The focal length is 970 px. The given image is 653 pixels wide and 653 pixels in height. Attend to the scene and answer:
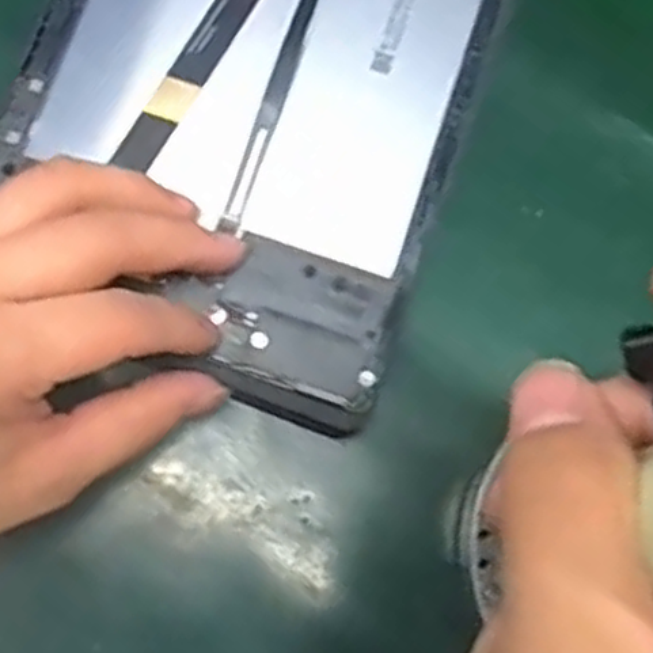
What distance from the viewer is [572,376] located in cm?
19.3

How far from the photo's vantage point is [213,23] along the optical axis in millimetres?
335

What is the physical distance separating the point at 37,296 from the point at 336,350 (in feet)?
0.328

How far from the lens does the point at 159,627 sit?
0.318m

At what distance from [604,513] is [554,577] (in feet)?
0.044

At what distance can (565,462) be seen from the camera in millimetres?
175

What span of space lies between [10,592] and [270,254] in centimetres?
14.4

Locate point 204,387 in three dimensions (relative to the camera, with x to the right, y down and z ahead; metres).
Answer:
(-0.040, 0.020, 0.309)

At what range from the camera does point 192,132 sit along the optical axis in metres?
0.327

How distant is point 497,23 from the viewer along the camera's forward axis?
346 mm

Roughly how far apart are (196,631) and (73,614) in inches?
1.63

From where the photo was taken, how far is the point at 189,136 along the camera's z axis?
327mm

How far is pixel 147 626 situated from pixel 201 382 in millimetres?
84

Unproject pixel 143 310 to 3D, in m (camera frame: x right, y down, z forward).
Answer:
(-0.054, -0.005, 0.279)

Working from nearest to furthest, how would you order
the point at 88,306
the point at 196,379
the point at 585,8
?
the point at 88,306, the point at 196,379, the point at 585,8

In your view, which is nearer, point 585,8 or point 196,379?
point 196,379

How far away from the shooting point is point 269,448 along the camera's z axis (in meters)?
0.333

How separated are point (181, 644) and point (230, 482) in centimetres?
5.4

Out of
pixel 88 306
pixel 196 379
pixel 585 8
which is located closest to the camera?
pixel 88 306

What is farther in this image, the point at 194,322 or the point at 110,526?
the point at 110,526

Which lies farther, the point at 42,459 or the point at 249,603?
the point at 249,603

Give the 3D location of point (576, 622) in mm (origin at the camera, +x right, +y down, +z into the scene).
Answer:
(40, 49, 169)

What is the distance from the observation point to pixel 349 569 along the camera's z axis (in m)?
0.326
